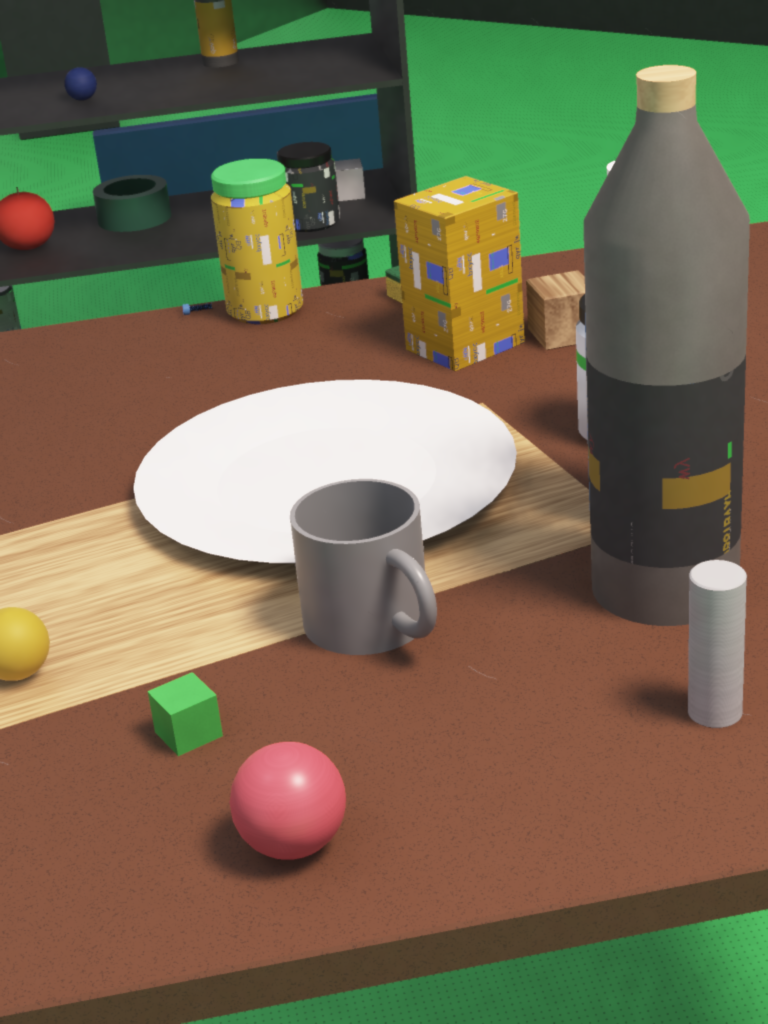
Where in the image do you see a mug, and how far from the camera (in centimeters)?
[365,574], 94.0 centimeters

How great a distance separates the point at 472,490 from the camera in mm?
1101

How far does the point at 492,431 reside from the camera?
116.8 centimetres

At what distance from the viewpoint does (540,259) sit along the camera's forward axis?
148.6 cm

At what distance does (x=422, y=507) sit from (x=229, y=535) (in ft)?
0.421

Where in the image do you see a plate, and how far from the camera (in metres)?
(311, 443), 1.198 metres

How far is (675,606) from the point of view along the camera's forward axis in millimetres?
961

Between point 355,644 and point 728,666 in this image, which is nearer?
point 728,666

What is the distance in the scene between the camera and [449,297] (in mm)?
1264

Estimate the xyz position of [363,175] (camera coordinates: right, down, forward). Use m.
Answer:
(-0.031, -0.506, 2.501)

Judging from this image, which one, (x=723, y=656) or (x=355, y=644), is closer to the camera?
(x=723, y=656)

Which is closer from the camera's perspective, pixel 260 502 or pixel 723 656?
pixel 723 656

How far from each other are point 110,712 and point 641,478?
32.6 centimetres

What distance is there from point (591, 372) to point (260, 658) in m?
0.254

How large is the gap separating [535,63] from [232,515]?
3.666 metres

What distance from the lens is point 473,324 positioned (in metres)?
1.289

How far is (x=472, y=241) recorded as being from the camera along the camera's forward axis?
1.258m

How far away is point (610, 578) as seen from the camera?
973mm

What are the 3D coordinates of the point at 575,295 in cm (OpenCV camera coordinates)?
(15.0, -16.9, 129.8)
